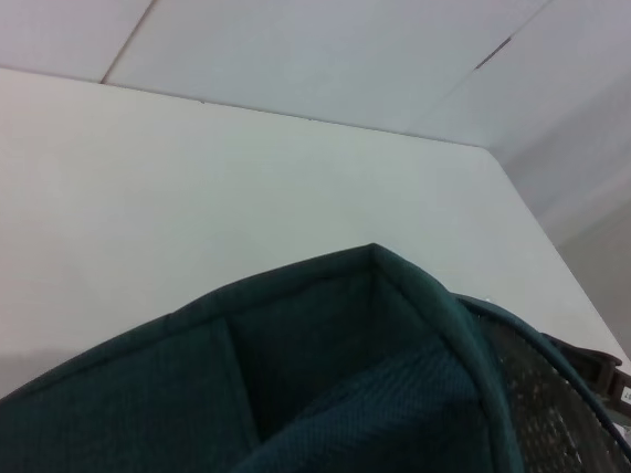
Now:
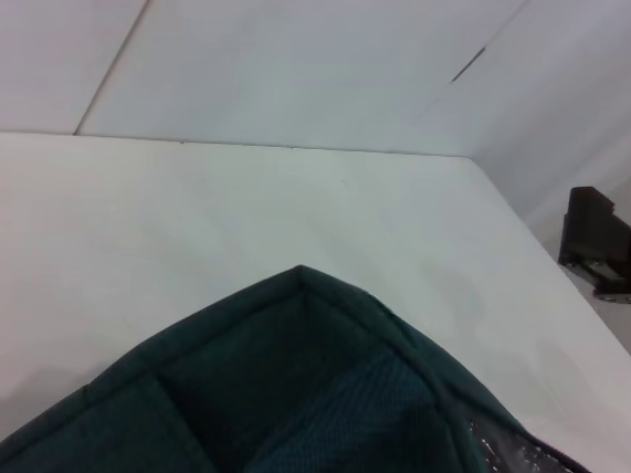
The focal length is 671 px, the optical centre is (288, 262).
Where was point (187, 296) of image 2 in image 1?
[196, 247]
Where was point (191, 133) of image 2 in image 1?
[214, 93]
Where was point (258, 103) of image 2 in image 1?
[281, 70]
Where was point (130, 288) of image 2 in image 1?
[143, 233]
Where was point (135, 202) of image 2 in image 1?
[154, 154]
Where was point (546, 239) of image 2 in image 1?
[560, 244]
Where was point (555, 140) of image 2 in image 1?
[574, 141]
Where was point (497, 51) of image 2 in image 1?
[523, 42]
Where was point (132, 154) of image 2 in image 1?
[155, 107]
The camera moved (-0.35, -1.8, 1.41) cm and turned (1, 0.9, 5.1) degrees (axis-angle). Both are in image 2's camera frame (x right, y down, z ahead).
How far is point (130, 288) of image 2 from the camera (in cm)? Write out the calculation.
Match in image 1: (143, 233)
Lens distortion: small
Without the rotation = (143, 233) rotated by (-1, -0.9, -5.1) degrees = (131, 258)
Parallax in y = 258 - 288 = -30 px
Pixels from centre = 258 - 262 = -4 px
Depth = (focal length · move down - pixels from centre · move ahead) / parallax = (671 · (-1.8) - (-4) · 1.41) / (-30) = (-1207.8 - (-5.64)) / (-30) = -1202.16 / (-30) = 40.1 cm
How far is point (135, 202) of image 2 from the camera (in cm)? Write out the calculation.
Match in image 1: (154, 154)
Lens distortion: small
Without the rotation = (154, 154) rotated by (-1, -0.9, -5.1) degrees = (135, 178)
Parallax in y = 178 - 202 = -24 px
Pixels from centre = 178 - 262 = -84 px
Depth = (focal length · move down - pixels from centre · move ahead) / parallax = (671 · (-1.8) - (-84) · 1.41) / (-24) = (-1207.8 - (-118.44)) / (-24) = -1089.36 / (-24) = 45.4 cm
